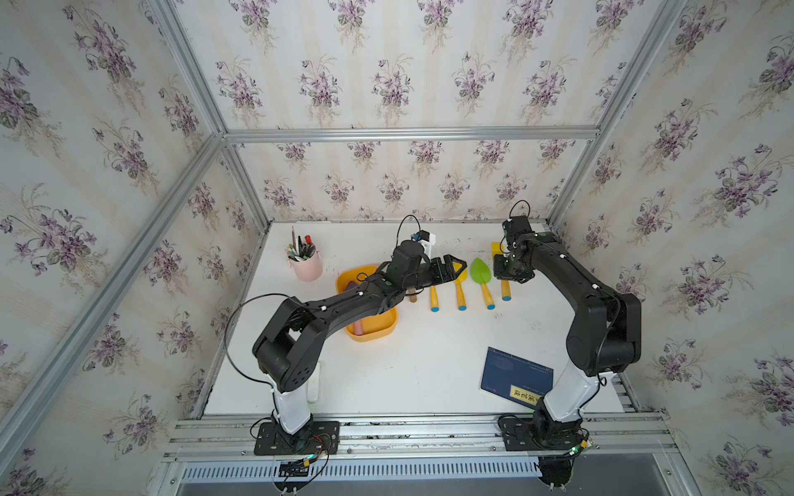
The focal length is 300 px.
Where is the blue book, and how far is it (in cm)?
(522, 380), 83.6 cm
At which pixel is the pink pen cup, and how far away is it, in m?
(303, 257), 0.956 m
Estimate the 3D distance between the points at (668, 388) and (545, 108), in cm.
84.4
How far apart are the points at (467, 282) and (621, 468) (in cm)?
59.8
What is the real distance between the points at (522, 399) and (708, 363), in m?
0.420
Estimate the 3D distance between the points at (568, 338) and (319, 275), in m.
0.785
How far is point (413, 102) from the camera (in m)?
0.922
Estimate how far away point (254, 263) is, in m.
1.160
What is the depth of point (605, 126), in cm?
93.9
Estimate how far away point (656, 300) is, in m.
0.803
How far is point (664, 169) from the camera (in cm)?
79.5
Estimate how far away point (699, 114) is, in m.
0.702
